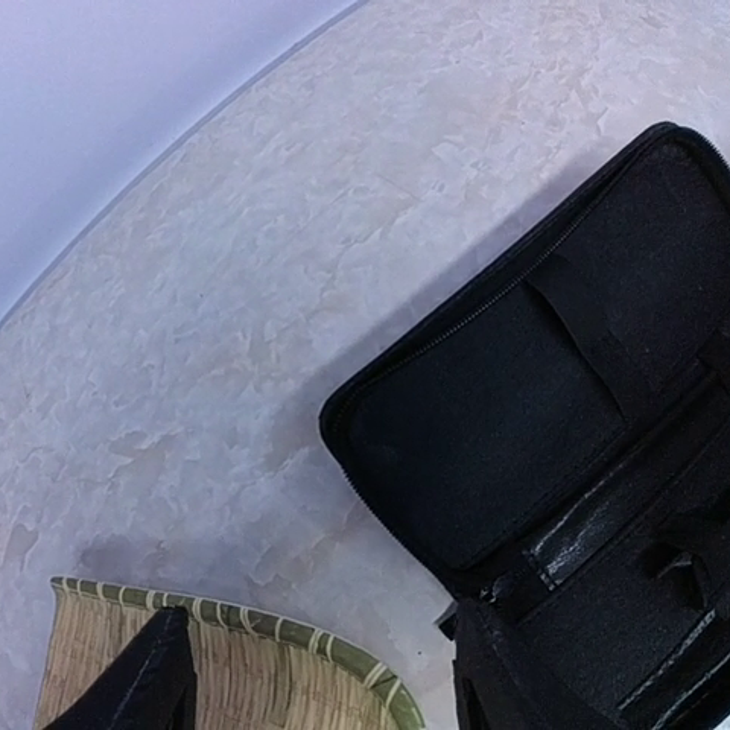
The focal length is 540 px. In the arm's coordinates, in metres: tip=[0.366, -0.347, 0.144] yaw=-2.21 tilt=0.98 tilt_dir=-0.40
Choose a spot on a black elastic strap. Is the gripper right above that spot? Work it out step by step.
Black elastic strap: pixel (555, 280)
Going straight down, the gripper lands at: (431, 623)
Offset right in the picture ≈ 0.070 m
Offset up in the picture ≈ 0.118 m
Picture right, in the arm's axes = (cos(yaw), sin(yaw)) = (cos(-2.21), sin(-2.21)) = (-0.597, -0.803)
Picture up, in the arm's axes = (-sin(yaw), cos(yaw)) = (0.803, -0.597)
Move = offset right · picture right + offset up · picture up = 0.070 · (-0.597, -0.803) + 0.118 · (0.803, -0.597) = (0.053, -0.127) m
Goal = tip + move = (0.366, -0.347) + (0.053, -0.127) = (0.419, -0.474) m
Length of the move = √(0.053² + (-0.127)²) = 0.138 m
Lined up (within 0.02 m)? 0.138 ≥ 0.02, so no
